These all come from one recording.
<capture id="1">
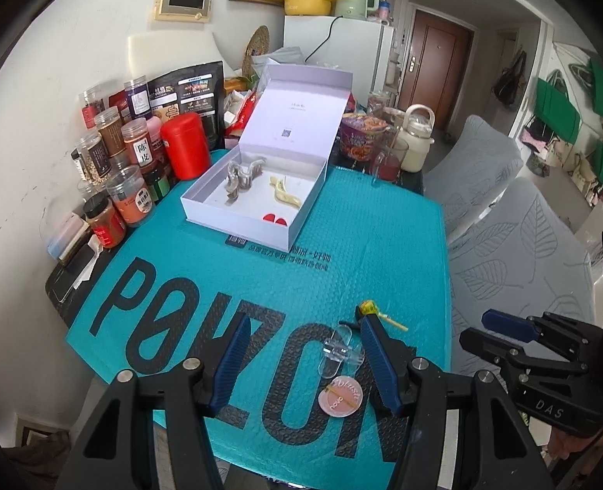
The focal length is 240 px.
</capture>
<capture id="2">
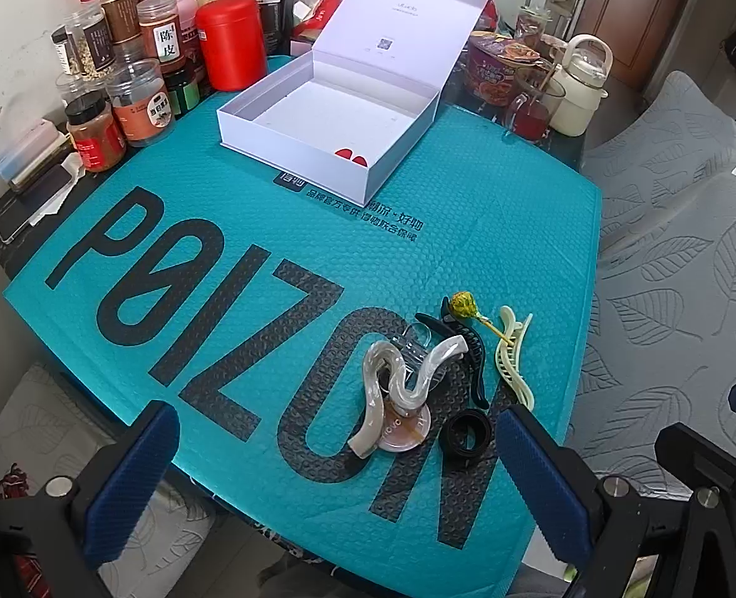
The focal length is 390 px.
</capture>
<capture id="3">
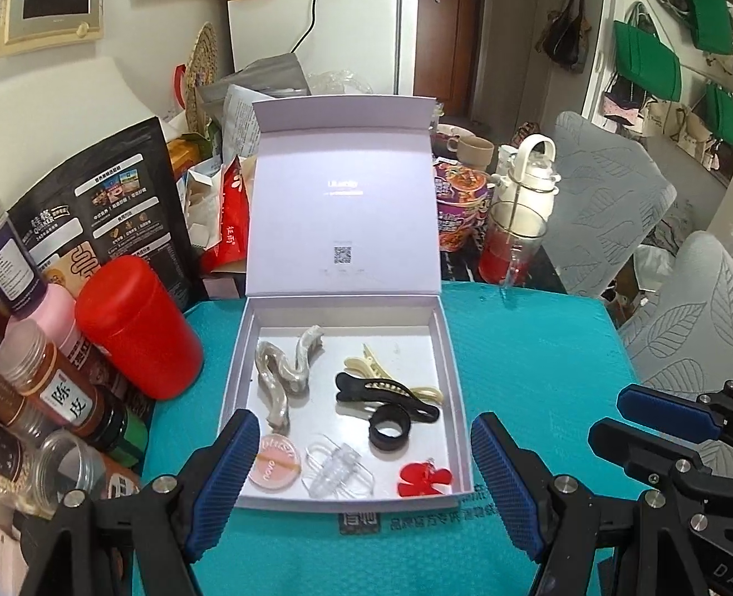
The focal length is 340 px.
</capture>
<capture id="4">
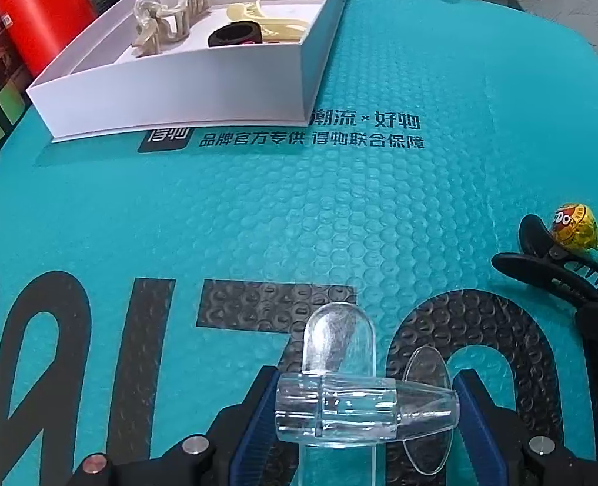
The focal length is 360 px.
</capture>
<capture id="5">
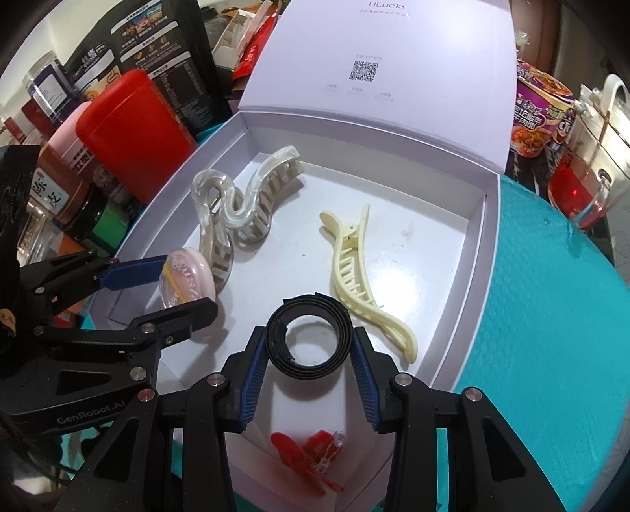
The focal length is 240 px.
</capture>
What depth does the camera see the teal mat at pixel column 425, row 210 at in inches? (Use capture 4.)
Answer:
7.0
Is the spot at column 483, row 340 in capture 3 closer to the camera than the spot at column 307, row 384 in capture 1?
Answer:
No
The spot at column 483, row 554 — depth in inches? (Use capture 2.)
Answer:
10.3
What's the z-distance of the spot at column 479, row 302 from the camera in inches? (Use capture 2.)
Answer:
15.5
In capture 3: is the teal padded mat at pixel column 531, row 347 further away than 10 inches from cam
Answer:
Yes
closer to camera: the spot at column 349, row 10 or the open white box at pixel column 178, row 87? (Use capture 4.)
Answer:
open white box at pixel column 178, row 87
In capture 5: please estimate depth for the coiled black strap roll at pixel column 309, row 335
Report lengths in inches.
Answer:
6.0
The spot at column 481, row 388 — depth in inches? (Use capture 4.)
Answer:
3.6
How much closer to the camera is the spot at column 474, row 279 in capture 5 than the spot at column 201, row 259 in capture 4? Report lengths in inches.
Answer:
2.6
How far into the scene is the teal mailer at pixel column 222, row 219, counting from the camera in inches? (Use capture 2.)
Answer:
16.1
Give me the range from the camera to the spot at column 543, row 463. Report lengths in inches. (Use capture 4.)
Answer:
2.2
